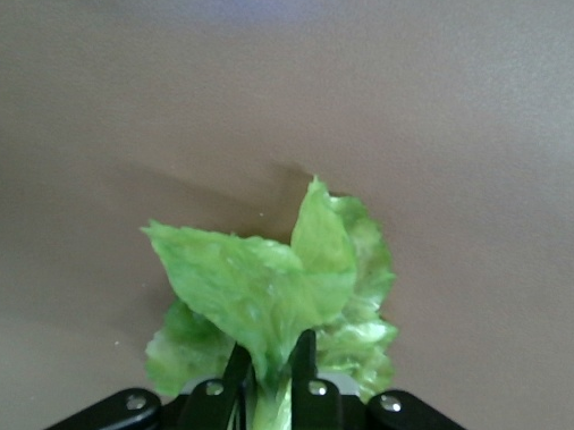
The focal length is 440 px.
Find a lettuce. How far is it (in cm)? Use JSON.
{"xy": [253, 292], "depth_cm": 13.7}
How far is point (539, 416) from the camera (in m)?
0.18
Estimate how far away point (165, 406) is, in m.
0.12
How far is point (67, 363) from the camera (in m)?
0.17
